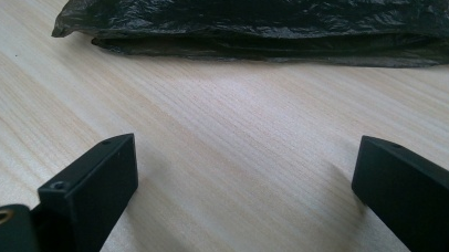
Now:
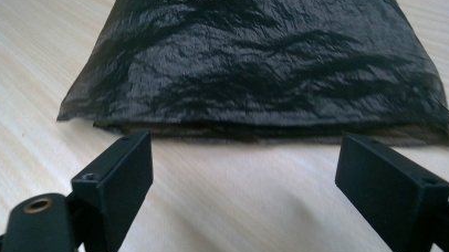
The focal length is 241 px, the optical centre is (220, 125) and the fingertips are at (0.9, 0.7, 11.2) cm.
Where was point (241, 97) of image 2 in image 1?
[247, 15]
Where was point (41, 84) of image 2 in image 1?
[33, 9]
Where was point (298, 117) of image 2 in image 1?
[307, 31]
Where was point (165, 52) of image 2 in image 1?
out of view
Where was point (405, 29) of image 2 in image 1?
out of view
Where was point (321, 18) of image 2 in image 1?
out of view
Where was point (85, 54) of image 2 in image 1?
out of view
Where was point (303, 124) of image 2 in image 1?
[313, 37]
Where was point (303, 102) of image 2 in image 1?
[313, 18]
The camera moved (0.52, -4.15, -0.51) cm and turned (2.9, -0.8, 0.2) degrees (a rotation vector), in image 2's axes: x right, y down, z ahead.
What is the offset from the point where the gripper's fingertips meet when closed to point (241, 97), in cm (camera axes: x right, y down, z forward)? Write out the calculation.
Same point in image 1: (247, 15)
Lens distortion: small
Corrected for the turn = (247, 15) rotated by (-2.9, 0.8, -0.2) degrees = (249, 29)
Shift in y = 29 - 97 = -68 px
Pixels from centre = 29 - 125 = -96 px
Depth = (focal length * move down - pixels from centre * move ahead) / shift = (241 * (-4.15) - (-96) * (-0.51)) / (-68) = (-1000.15 - 48.96) / (-68) = -1049.11 / (-68) = 15.4 cm
Right of the camera = (x - centre x) * depth / focal length = (241 - 220) * 15.4 / 241 = 1.3 cm
Down from the camera = (y - centre y) * depth / focal length = (97 - 125) * 15.4 / 241 = -1.8 cm
Offset = (right, down, depth) - fingertips = (1.3, -1.8, 15.4) - (0.9, 0.7, 11.2) = (0.4, -2.5, 4.2) cm
Would closing now pinch that exact spot? no
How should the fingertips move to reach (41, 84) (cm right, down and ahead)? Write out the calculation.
Same point in image 1: (33, 9)
Lens distortion: small
Corrected for the turn = (33, 9) rotated by (-2.9, 0.8, -0.2) degrees = (42, 25)
Shift in y = 25 - 84 = -59 px
Pixels from centre = 25 - 125 = -100 px
Depth = (focal length * move down - pixels from centre * move ahead) / shift = (241 * (-4.15) - (-100) * (-0.51)) / (-59) = (-1000.15 - 51) / (-59) = -1051.15 / (-59) = 17.8 cm
Right of the camera ≈ -13.4 cm
Down from the camera ≈ -3.1 cm
Offset = (right, down, depth) - fingertips = (-13.4, -3.1, 17.8) - (0.9, 0.7, 11.2) = (-14.3, -3.8, 6.6) cm
Would closing now pinch that exact spot? no
